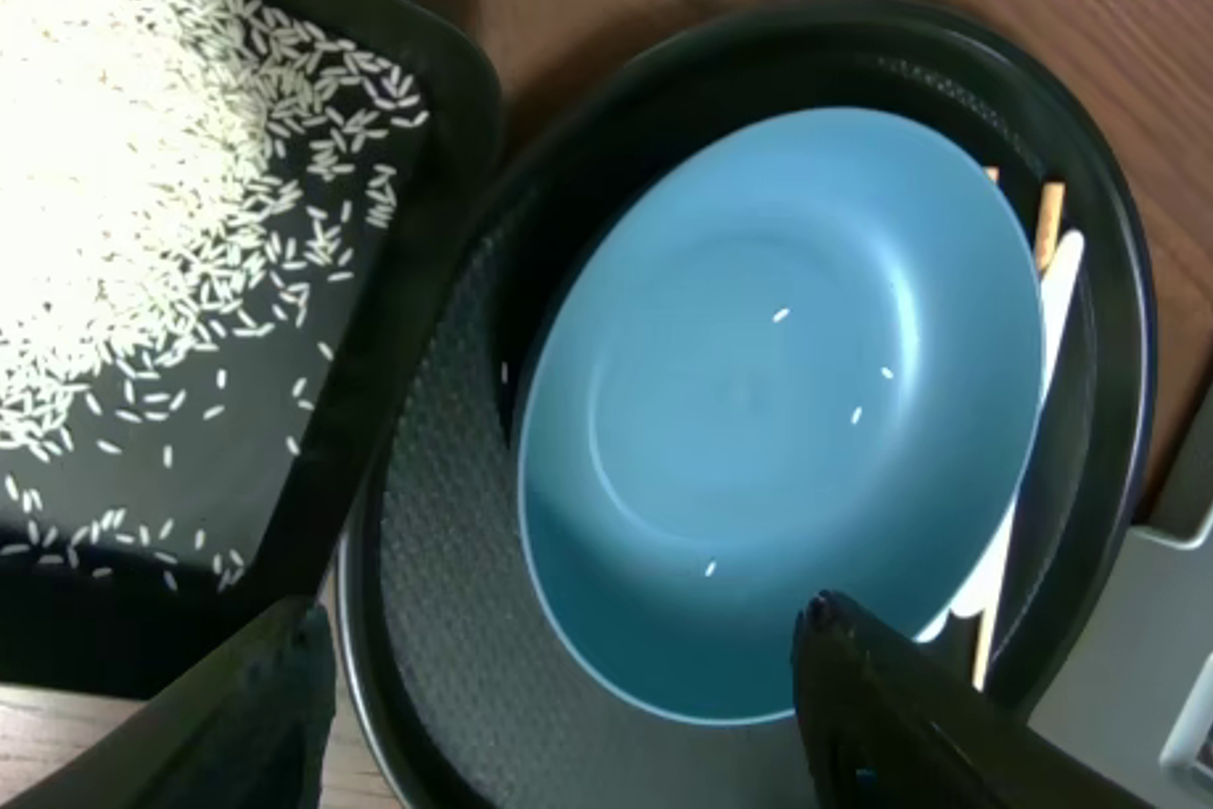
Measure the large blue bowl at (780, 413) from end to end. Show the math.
Actual span ≈ 20.6 cm
Edge pixels: (608, 689), (949, 144)
Span in the image = √((949 − 608)² + (689 − 144)²) = 643 px
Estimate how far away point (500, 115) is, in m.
0.232
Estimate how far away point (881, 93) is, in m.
0.310
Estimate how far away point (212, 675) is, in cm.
7.2
